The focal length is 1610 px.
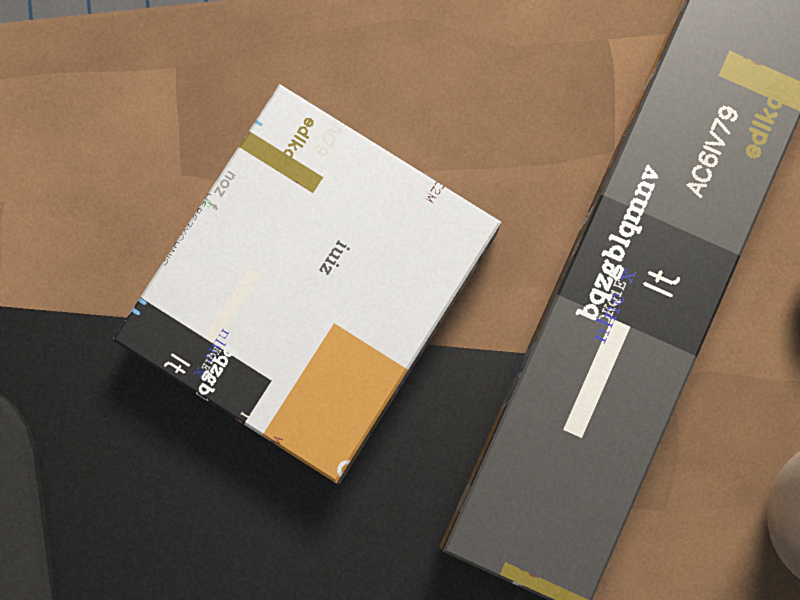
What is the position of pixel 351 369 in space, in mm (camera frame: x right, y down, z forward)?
(-14, 20, 453)

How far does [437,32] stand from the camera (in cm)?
49.4

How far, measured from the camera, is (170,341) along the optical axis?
45.4cm

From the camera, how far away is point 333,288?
456 mm

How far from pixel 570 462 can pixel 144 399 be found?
130mm

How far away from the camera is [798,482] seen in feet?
1.408

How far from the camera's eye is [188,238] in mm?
458

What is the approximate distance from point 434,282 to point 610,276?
5.0 centimetres

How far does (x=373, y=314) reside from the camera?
0.455 meters

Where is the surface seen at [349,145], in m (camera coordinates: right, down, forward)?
(-0.014, -0.044, 0.460)

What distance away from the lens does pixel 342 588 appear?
0.474 metres

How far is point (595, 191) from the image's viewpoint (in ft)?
1.603

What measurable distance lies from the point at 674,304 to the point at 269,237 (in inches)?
4.53

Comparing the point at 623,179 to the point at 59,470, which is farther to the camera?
the point at 59,470

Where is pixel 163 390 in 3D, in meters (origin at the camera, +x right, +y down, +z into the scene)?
(-0.070, 0.027, 0.480)

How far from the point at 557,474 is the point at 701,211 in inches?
3.27

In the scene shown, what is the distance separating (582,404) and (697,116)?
0.087 m

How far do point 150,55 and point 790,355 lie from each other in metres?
0.214

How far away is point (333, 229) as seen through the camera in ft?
1.502
